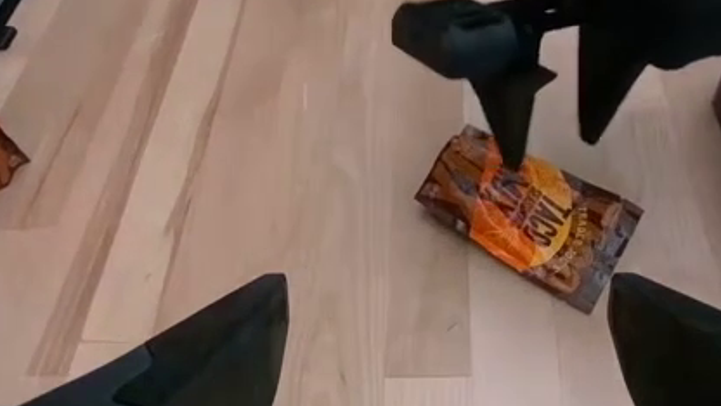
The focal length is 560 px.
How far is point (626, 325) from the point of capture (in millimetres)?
97

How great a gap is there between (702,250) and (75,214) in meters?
0.407

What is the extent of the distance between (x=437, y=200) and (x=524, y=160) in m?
0.059

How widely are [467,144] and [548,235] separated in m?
0.072

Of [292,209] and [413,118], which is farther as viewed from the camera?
[413,118]

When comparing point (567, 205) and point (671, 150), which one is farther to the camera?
point (671, 150)

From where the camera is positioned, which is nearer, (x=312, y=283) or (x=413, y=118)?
(x=312, y=283)

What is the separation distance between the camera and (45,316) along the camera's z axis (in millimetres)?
358

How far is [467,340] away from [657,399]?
0.226 metres

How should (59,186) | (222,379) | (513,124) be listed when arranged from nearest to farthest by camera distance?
(222,379)
(513,124)
(59,186)

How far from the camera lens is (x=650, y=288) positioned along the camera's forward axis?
94mm

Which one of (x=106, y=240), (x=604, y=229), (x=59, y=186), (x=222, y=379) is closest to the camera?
(x=222, y=379)

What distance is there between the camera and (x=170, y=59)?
18.62 inches

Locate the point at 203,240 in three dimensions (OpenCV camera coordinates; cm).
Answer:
(-10.1, 2.4, 37.1)

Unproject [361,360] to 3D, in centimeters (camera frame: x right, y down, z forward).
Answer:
(0.1, 8.7, 31.2)

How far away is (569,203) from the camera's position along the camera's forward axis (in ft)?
1.064

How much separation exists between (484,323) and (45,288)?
278 millimetres

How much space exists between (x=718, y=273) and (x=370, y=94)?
0.843 feet

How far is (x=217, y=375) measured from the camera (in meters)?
0.075

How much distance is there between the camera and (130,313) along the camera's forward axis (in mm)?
350

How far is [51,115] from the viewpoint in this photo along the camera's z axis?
45.8cm

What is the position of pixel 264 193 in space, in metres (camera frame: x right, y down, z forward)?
(-0.064, -0.007, 0.385)

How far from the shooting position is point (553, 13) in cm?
25.7
